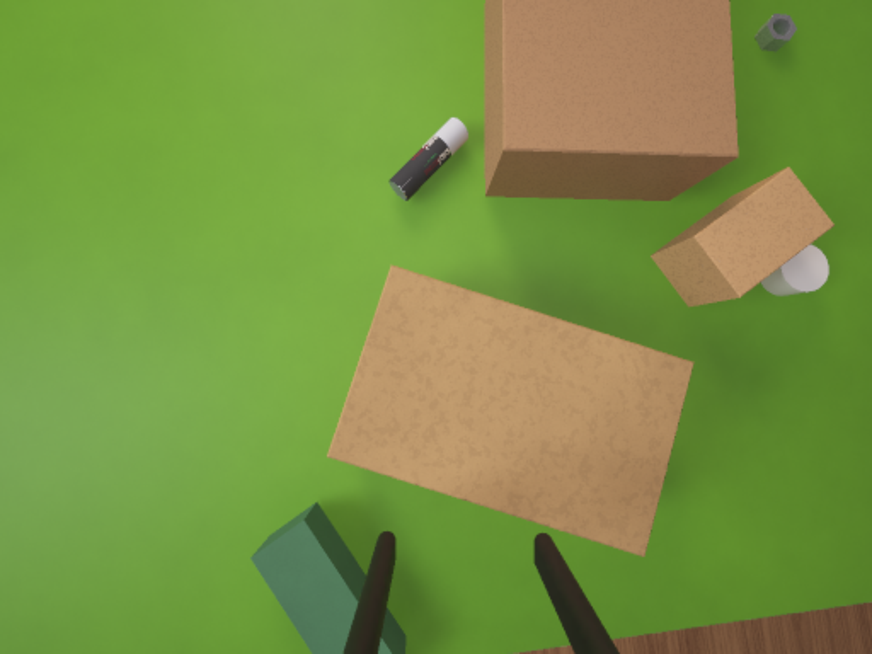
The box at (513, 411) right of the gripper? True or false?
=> True
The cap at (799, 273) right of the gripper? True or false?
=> True
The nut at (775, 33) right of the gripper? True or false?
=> True
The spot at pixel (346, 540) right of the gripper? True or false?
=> False
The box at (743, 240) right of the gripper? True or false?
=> True
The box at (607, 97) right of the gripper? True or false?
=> True
